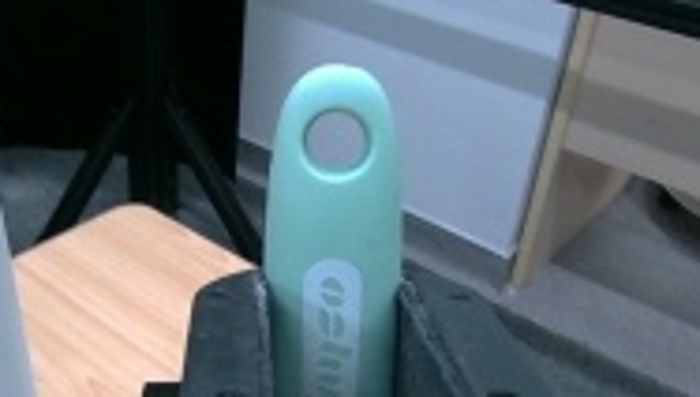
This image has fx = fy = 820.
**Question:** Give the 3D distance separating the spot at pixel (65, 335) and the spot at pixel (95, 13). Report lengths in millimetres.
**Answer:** 1326 mm.

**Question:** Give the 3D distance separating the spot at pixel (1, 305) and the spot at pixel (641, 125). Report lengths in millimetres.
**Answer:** 1383 mm.

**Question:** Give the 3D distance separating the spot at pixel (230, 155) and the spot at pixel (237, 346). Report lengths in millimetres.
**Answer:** 1609 mm.

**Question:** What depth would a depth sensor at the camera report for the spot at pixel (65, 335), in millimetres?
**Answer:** 583 mm.

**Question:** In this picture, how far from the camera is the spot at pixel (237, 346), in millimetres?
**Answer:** 84 mm.

